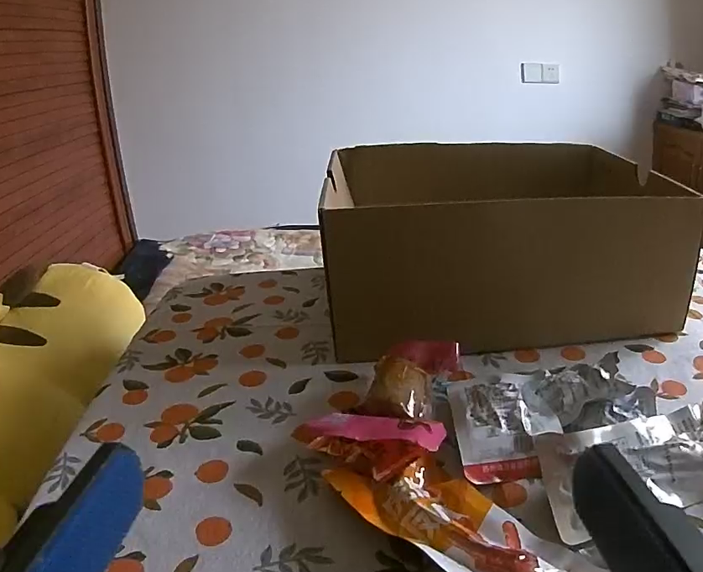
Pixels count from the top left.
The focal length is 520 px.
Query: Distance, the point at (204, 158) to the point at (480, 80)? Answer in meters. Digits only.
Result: 1.23
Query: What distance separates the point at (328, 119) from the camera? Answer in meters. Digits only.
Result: 2.09
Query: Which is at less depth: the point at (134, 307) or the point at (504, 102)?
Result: point at (134, 307)
